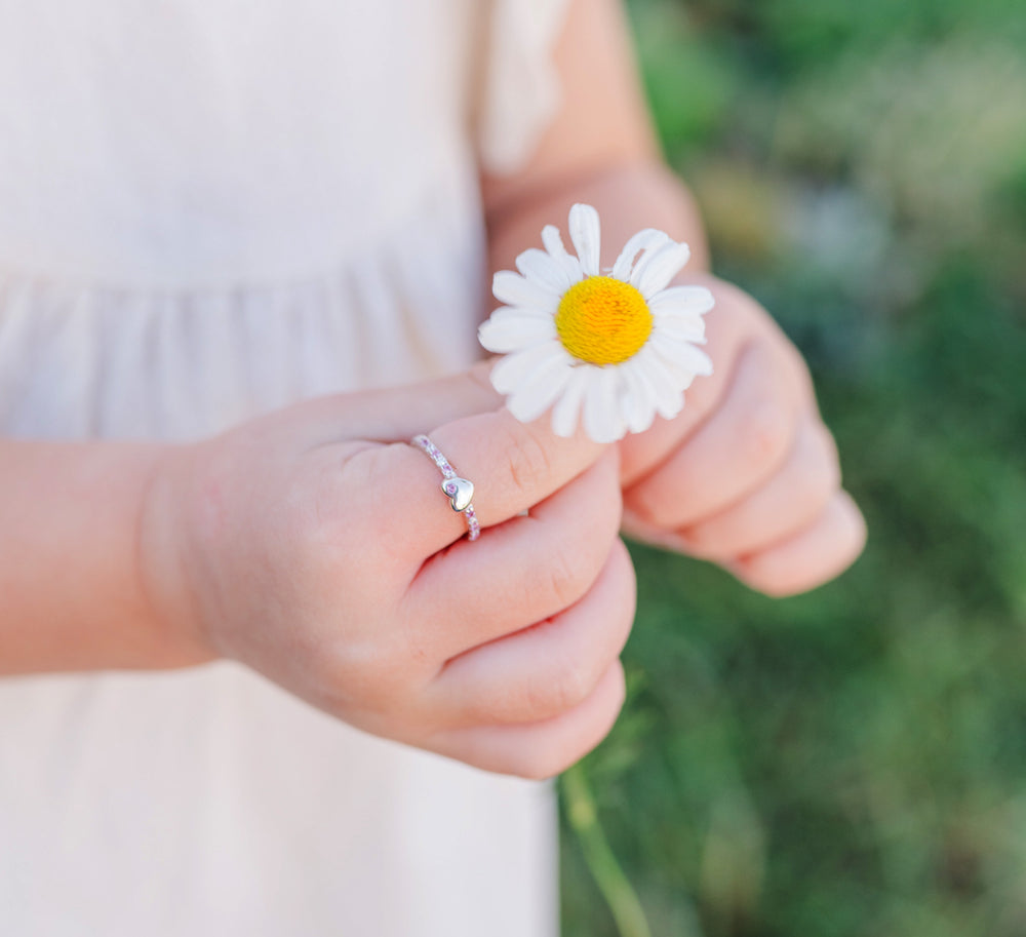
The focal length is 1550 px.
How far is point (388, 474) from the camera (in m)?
0.227
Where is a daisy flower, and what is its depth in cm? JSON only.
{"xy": [597, 333], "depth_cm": 20.5}
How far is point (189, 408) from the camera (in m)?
0.305
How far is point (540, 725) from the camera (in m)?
0.249
